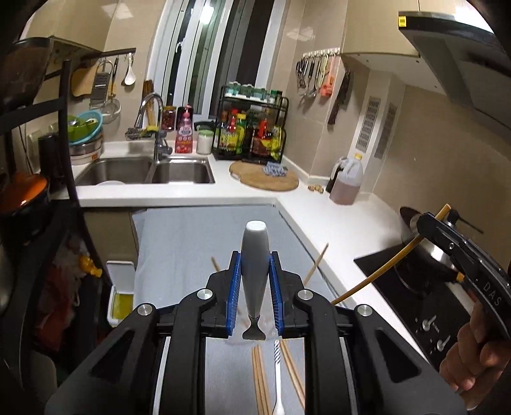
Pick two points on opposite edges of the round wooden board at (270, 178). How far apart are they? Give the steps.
True size ≈ 33.5 cm
Edges: (230, 171), (298, 184)
Size in pixels = √((298 − 230)² + (184 − 171)²) = 69 px
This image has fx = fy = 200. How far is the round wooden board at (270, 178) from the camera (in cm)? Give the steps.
Depth = focal length × true size ÷ size in pixels = 200 × 33.5 ÷ 69 = 97.1 cm
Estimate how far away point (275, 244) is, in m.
0.617
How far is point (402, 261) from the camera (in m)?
0.482
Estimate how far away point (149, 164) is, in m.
0.956
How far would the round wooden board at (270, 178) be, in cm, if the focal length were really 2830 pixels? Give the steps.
Depth = focal length × true size ÷ size in pixels = 2830 × 33.5 ÷ 69 = 1374.0 cm
